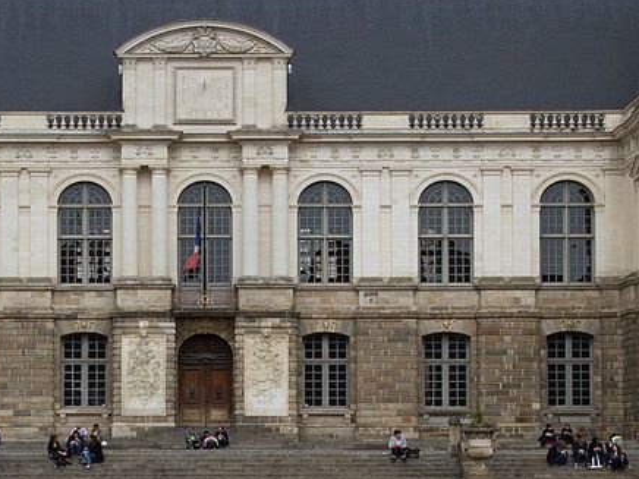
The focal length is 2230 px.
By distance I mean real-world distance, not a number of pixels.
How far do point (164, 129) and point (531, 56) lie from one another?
1081cm

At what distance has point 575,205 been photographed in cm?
6102

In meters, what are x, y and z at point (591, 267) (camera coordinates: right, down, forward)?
(7.38, 0.75, 61.13)

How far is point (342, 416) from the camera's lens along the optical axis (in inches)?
2376

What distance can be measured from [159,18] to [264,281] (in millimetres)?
8809

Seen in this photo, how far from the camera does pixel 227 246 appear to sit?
60.9 m

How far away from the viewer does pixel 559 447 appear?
49.0 metres

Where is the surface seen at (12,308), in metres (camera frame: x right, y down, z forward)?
(-8.33, 1.87, 60.23)

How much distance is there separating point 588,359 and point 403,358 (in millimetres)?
5045

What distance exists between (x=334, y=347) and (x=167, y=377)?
4.75 meters

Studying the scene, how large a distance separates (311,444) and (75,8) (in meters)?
15.0

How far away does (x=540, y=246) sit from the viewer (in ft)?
200

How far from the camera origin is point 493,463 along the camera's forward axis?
47685 millimetres

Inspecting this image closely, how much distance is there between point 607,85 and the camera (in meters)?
62.2

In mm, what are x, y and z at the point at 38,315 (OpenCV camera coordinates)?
(-7606, 2070, 60208)

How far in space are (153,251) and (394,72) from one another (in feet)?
28.1

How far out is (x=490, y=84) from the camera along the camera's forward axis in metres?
62.3

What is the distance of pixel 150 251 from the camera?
6030cm
